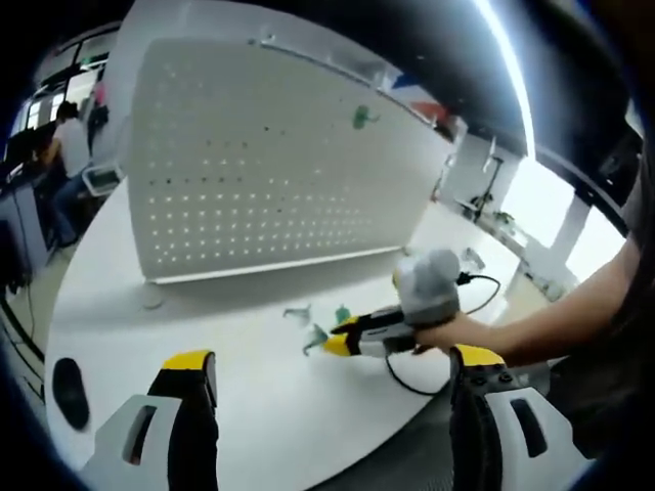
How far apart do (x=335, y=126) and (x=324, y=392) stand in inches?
15.42

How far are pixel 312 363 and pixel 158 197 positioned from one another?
31.5cm

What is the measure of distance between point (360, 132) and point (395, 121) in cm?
9.3

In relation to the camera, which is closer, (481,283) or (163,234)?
(163,234)

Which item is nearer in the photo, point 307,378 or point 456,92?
point 307,378

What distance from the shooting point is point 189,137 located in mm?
204

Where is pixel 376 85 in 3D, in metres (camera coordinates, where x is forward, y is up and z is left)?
(2.136, 2.089, -0.581)

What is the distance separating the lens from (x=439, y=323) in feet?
0.661

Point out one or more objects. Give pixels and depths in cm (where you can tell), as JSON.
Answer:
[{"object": "desk", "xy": [96, 297]}, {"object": "upright white pegboard", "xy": [267, 164], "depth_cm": 29.2}, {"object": "black cable", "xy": [406, 386]}]

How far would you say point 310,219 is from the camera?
15.87 inches

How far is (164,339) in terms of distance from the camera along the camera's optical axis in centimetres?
21.8

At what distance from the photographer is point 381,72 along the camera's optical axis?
205.2 centimetres

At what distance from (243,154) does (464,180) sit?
537.2cm

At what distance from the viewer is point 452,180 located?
4.455 meters

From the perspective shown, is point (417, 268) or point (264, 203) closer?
point (417, 268)

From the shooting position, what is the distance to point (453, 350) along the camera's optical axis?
0.095 metres

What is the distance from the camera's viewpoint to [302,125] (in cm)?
28.1

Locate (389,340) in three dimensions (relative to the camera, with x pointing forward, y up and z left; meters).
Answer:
(0.221, -0.100, -0.065)
